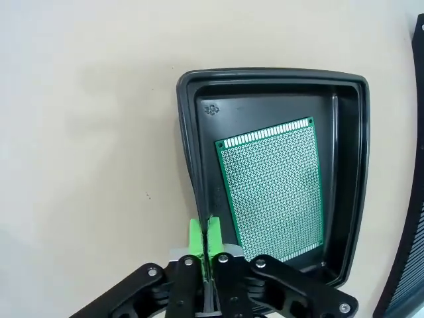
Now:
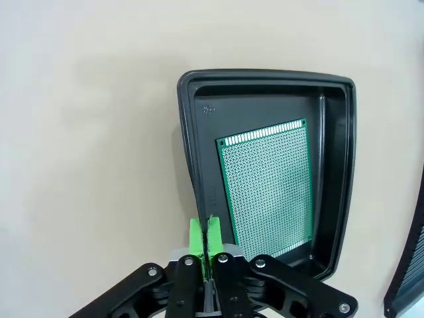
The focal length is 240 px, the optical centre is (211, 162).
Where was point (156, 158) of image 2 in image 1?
[66, 156]
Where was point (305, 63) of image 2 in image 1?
[237, 43]
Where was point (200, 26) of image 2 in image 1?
[110, 15]
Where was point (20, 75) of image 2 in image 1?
out of view
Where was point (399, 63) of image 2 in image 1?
[374, 43]
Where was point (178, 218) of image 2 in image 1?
[94, 222]
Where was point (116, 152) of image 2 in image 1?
[32, 151]
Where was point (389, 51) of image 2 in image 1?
[359, 28]
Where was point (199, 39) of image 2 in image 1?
[108, 28]
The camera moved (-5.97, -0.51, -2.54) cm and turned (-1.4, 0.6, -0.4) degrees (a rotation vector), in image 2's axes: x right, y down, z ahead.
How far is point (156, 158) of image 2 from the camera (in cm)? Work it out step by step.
Same point in image 1: (66, 156)
Lens distortion: too large to triangulate
Depth by eye ≈ 16.5 cm
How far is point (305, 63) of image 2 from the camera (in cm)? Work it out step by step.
Same point in image 1: (237, 43)
Lens distortion: too large to triangulate
Depth by eye ≈ 17.2 cm
